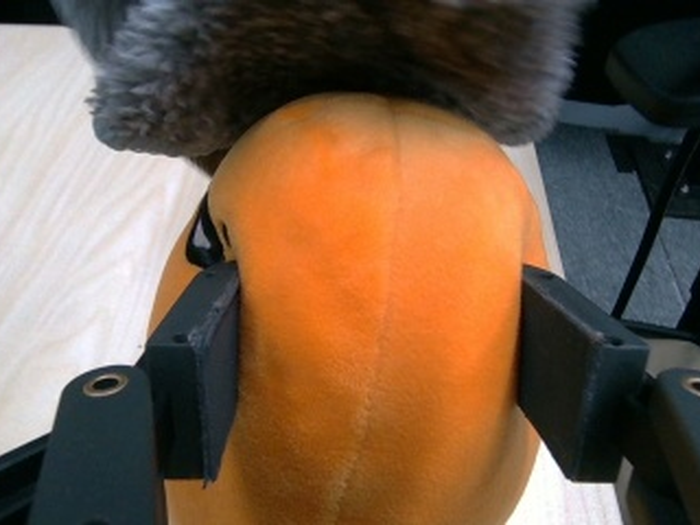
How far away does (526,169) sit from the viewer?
0.308 m

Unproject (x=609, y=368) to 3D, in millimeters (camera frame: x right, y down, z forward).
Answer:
(37, 15, 70)

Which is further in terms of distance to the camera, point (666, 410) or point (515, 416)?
point (515, 416)

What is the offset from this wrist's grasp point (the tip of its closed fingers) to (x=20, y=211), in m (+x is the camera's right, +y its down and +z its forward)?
(-0.206, -0.033, 0.168)

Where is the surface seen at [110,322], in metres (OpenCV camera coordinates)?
(-0.119, 0.030, 0.230)

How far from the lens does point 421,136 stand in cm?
8.7

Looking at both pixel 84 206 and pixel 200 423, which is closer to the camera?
pixel 200 423

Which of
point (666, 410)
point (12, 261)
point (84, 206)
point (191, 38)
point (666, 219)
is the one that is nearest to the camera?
point (666, 410)

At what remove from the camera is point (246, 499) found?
0.083m

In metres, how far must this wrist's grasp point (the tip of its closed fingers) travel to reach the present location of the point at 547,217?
0.204

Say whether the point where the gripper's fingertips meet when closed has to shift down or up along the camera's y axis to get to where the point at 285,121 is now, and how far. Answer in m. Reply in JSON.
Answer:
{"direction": "up", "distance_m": 0.028}

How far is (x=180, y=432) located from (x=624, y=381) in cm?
6.5

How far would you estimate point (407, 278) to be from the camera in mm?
79

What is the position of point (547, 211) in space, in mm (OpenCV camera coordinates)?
(117, -31, 286)

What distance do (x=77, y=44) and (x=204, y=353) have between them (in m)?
0.464

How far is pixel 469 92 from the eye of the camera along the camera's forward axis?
98 mm

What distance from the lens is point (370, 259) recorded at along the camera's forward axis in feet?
0.258

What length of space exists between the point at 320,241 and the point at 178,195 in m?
0.236

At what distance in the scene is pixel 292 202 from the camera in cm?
8.2

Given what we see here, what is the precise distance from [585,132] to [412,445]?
62.41 inches

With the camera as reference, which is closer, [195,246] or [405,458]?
[405,458]

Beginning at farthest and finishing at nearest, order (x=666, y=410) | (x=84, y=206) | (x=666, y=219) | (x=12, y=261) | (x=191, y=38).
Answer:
(x=666, y=219) > (x=84, y=206) > (x=12, y=261) > (x=191, y=38) > (x=666, y=410)

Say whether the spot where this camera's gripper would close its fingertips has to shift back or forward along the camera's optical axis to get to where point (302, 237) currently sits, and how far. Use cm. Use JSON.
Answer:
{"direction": "back", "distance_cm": 3.2}

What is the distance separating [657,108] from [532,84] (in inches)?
8.71

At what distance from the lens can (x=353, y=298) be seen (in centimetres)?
7.8

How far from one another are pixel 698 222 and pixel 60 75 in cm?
138.3

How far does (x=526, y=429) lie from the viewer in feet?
0.317
